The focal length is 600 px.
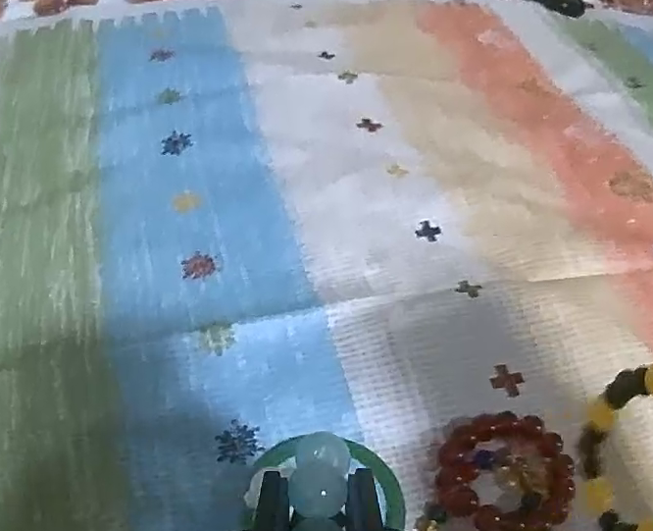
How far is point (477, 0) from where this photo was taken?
2.136ft

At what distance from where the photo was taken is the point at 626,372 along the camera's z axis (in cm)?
30.0

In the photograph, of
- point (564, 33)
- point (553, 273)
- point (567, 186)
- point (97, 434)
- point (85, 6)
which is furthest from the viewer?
point (564, 33)

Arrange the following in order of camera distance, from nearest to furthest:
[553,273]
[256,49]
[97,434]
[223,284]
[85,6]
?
1. [97,434]
2. [223,284]
3. [553,273]
4. [256,49]
5. [85,6]

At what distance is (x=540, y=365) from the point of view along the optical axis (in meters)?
0.315

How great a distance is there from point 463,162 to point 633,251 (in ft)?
0.457

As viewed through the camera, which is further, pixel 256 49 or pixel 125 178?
pixel 256 49

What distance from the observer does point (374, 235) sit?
1.213ft

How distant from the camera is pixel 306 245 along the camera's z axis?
0.359 m

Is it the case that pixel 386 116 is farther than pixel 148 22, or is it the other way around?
pixel 148 22

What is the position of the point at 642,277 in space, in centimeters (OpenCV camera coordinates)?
(21.6, 0.3, 37.4)

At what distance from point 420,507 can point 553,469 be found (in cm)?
7.4

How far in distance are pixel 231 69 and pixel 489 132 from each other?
0.711ft

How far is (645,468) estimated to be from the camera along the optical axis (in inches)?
11.00

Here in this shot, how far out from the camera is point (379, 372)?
30.3cm

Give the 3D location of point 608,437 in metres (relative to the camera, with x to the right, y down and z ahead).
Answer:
(0.152, 0.088, 0.290)

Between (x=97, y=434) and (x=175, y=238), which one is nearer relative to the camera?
(x=97, y=434)

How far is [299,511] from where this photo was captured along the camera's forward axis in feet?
0.366

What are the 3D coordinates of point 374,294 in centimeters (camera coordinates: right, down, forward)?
(2.7, 1.6, 33.6)

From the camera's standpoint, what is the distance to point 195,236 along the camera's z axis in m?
0.358

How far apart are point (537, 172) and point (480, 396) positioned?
210mm

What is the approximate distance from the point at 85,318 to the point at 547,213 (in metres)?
0.307

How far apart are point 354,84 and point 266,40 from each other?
0.340ft
